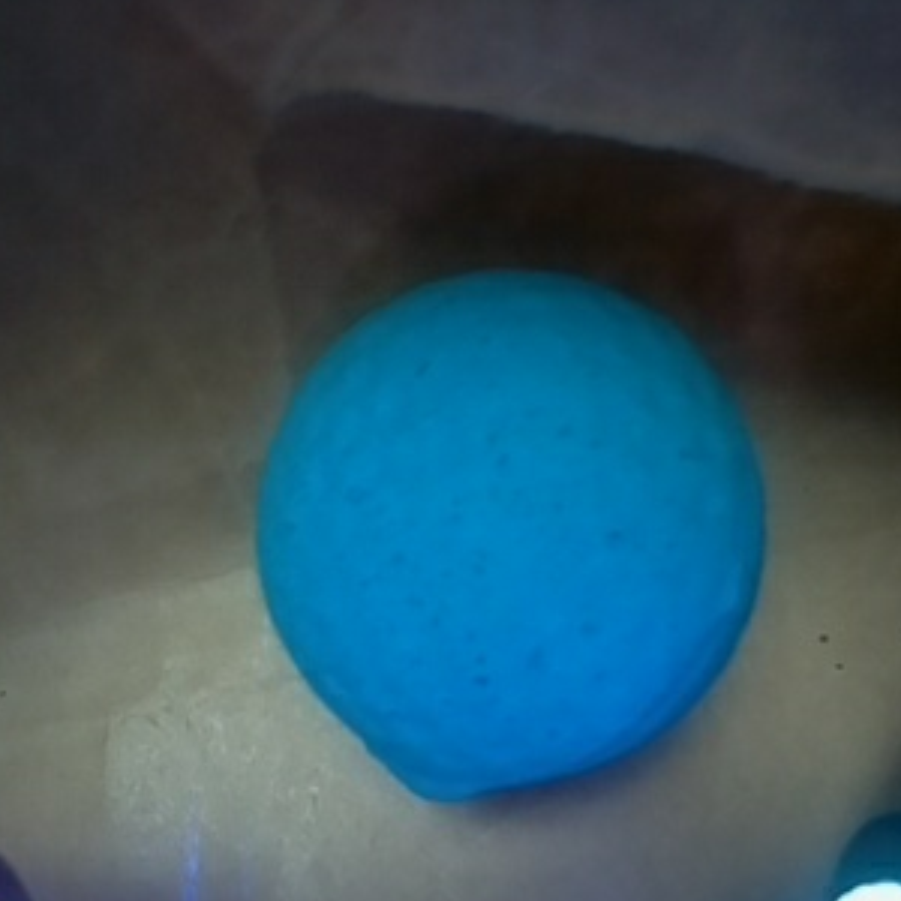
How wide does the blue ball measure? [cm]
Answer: Maybe 3.8 cm.
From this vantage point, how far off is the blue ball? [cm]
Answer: 6.6 cm or so.
